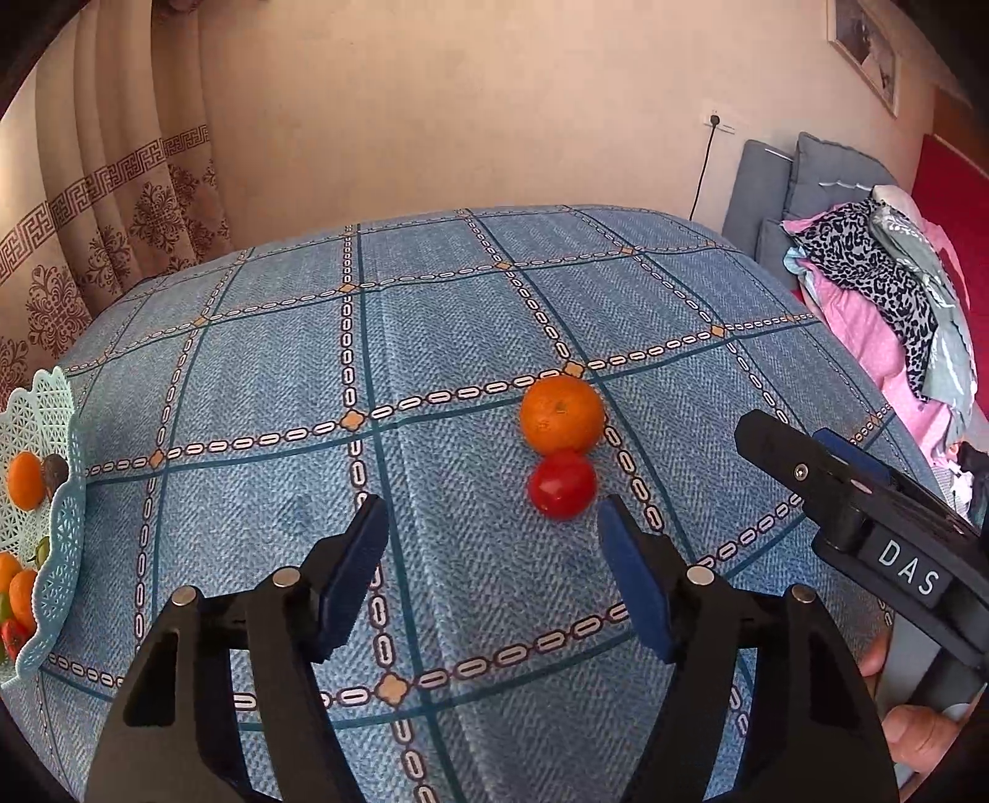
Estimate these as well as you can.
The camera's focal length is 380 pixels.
will need to grip the red tomato at x=561, y=483, how wide is it
[cm]
About 2.6 cm.

From this vantage point, how far off is the red tomato at x=561, y=483? [cm]
About 14.6 cm.

